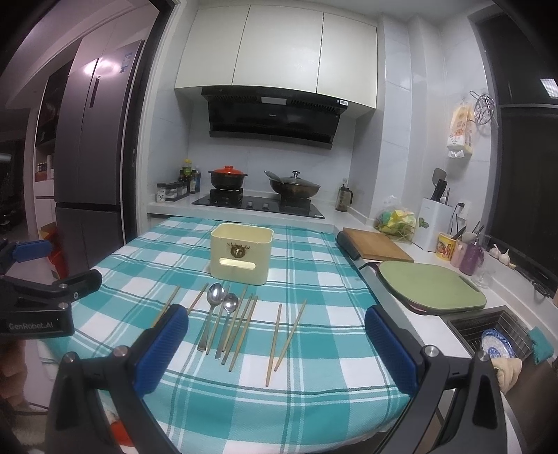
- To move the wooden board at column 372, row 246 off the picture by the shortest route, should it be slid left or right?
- right
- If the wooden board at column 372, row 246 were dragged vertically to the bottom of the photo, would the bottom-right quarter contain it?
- yes
